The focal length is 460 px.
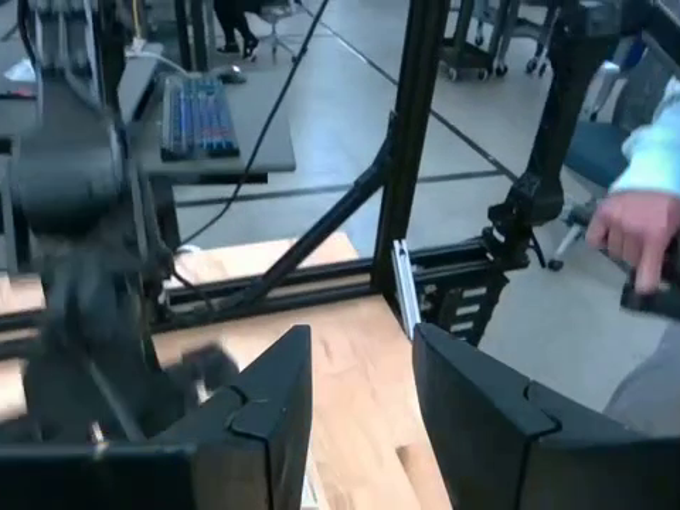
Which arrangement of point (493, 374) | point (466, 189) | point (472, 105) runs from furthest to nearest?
point (472, 105) > point (466, 189) > point (493, 374)

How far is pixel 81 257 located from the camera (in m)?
0.25

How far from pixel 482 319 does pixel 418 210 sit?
166.7 cm

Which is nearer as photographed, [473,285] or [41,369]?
[41,369]

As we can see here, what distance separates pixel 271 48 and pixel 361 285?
3987mm

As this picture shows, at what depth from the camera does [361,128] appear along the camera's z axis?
10.706 feet

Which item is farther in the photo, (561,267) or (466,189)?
(466,189)

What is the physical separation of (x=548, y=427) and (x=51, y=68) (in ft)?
1.18

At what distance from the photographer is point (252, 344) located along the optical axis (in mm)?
632

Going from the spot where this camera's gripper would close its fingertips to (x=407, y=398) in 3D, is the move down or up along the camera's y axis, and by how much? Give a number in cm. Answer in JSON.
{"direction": "down", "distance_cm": 16.2}

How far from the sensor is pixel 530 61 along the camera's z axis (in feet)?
14.22

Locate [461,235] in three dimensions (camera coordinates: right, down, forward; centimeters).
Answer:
(59.7, -9.4, 231.1)

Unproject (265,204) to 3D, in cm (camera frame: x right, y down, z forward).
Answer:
(-39.4, -26.4, 240.8)

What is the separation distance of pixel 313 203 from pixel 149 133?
1526mm

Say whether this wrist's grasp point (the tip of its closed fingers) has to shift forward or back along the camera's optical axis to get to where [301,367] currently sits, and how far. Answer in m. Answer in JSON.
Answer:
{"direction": "back", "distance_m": 0.028}

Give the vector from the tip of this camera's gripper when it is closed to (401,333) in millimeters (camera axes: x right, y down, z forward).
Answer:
(84, 95, 565)

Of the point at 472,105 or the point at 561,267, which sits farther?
the point at 472,105

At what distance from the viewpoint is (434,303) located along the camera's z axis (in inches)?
30.89

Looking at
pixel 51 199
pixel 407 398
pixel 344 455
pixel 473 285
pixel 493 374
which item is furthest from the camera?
pixel 473 285

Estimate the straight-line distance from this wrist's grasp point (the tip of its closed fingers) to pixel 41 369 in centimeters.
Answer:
19.9

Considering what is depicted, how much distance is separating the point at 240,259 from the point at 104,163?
498 mm

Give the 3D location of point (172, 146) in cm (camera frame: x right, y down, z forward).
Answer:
(-33.1, -21.3, 88.8)

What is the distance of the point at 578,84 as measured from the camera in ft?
1.90

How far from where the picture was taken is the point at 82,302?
0.22 m

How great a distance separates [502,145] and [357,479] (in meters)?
3.05

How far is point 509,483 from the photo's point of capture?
0.210ft

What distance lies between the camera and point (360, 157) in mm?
2909
